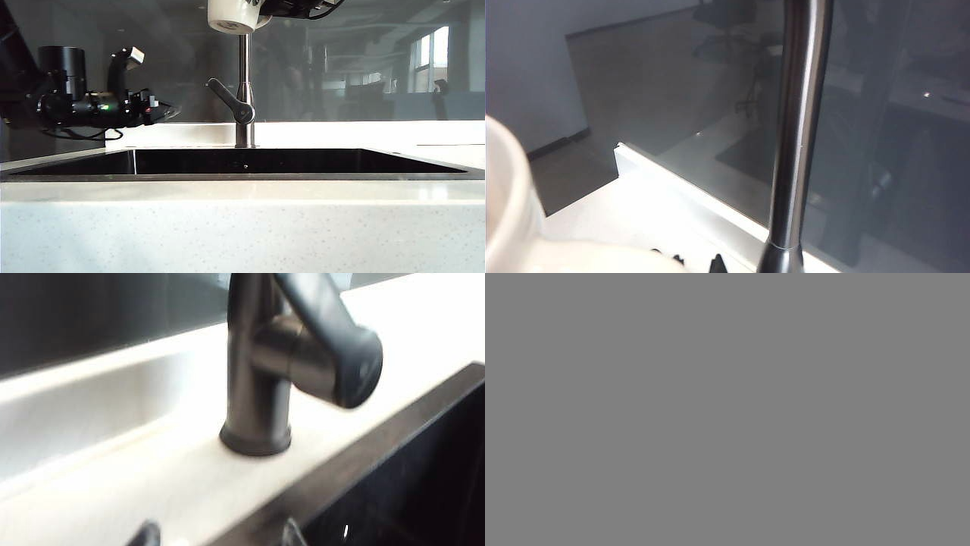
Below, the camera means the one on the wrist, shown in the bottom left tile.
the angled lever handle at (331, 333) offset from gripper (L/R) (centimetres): right by 3.8
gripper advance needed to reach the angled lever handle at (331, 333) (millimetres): 105
